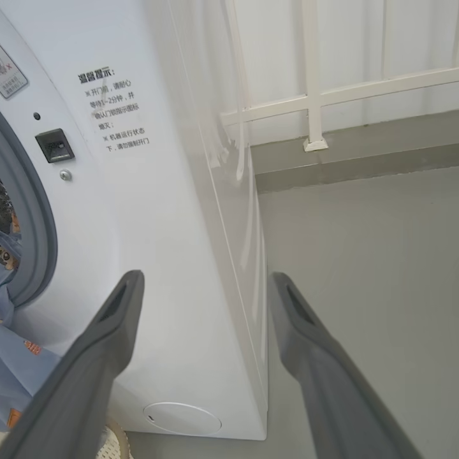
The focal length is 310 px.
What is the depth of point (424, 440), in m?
0.352
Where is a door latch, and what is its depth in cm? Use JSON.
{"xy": [55, 145], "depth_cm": 19.8}
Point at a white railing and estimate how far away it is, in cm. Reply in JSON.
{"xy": [311, 95], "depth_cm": 73.0}
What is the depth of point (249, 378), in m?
0.299
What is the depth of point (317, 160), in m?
0.759
